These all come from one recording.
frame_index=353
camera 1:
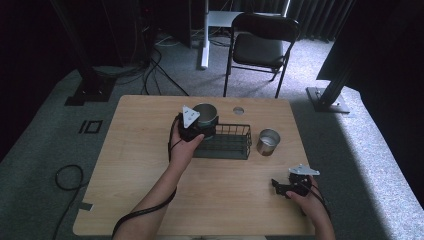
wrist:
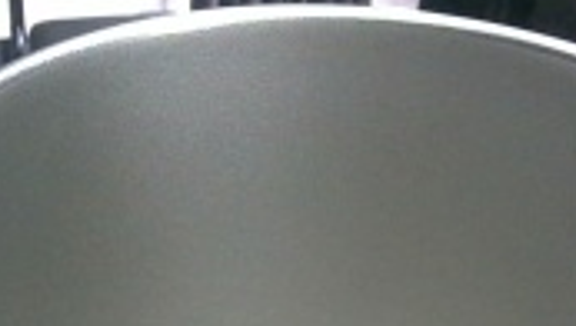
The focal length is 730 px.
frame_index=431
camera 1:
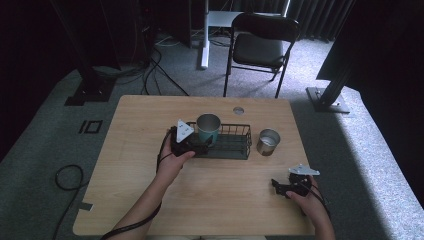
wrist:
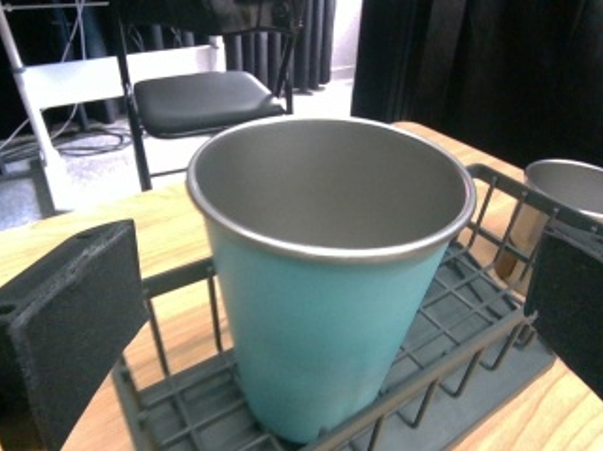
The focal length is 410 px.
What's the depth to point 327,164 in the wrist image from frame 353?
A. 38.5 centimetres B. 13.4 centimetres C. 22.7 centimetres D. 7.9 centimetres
B.

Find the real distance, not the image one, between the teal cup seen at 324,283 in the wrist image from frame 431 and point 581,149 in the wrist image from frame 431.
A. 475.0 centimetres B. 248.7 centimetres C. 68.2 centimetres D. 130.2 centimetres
D.

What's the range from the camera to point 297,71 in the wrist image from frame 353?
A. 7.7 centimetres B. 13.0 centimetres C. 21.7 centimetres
B.

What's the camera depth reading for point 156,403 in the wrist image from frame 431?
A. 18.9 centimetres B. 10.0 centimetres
A.

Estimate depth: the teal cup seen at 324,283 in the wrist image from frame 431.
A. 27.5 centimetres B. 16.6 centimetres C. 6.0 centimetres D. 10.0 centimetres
D.

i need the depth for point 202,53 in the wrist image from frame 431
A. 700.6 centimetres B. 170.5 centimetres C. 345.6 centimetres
B.

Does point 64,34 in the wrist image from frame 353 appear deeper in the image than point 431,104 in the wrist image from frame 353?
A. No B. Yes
B.

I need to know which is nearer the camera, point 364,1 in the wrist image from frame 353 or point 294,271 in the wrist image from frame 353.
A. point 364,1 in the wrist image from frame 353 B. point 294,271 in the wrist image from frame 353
B.

